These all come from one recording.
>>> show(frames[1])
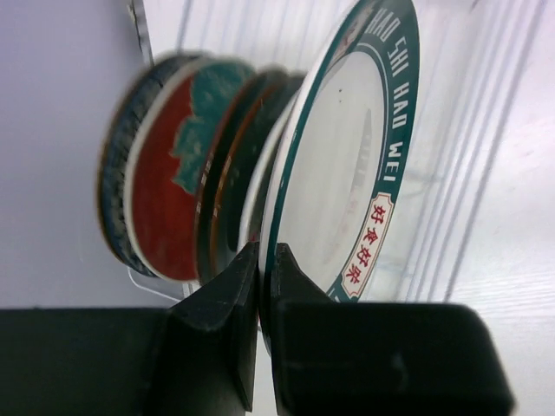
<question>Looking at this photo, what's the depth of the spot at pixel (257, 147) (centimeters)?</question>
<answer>About 22.4 cm</answer>
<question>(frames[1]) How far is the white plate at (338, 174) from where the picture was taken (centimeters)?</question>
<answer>About 21.5 cm</answer>
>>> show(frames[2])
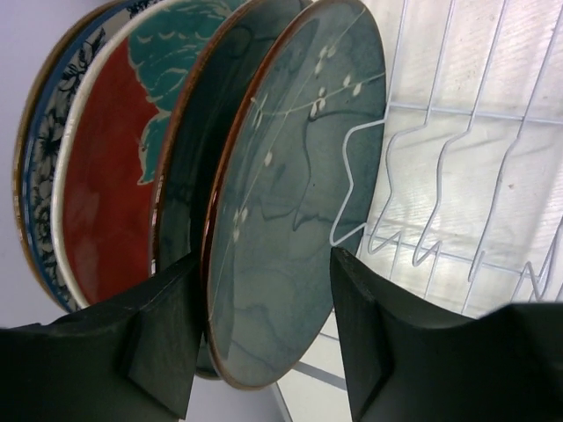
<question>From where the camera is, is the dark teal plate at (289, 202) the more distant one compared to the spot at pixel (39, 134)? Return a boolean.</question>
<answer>True</answer>
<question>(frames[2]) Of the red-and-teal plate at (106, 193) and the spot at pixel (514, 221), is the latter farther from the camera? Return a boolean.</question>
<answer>True</answer>
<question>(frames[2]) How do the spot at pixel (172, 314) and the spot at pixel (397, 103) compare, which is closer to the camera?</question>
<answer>The spot at pixel (172, 314)</answer>
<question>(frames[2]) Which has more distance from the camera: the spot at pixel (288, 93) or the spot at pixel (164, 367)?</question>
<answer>The spot at pixel (288, 93)</answer>
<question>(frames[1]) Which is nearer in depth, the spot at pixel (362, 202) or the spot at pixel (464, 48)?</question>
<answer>The spot at pixel (362, 202)</answer>
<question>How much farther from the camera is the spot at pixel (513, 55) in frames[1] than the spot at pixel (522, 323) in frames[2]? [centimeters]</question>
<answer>31.7 cm</answer>
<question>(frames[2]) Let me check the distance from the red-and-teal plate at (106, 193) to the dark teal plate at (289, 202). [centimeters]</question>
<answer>About 8.7 cm</answer>
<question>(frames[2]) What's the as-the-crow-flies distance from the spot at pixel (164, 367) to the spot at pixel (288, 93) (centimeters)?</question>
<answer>About 10.9 cm</answer>
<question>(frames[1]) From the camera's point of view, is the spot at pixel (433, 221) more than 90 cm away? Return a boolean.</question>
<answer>False</answer>
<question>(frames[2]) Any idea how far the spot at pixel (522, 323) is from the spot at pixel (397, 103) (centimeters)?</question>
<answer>About 26.2 cm</answer>
